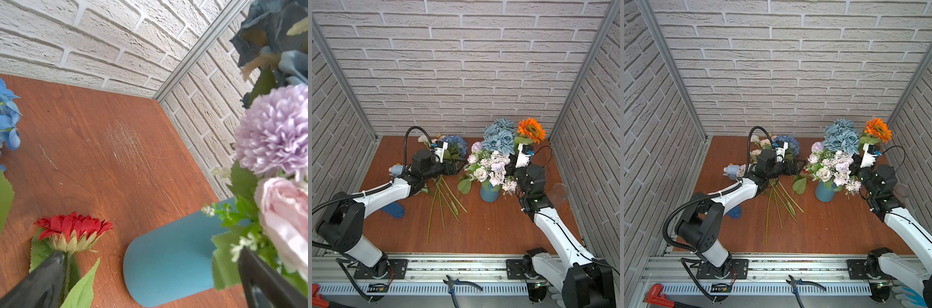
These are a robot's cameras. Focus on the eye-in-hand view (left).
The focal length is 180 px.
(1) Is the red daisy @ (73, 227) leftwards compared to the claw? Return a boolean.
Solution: true
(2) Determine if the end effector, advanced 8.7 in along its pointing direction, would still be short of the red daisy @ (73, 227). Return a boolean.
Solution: false
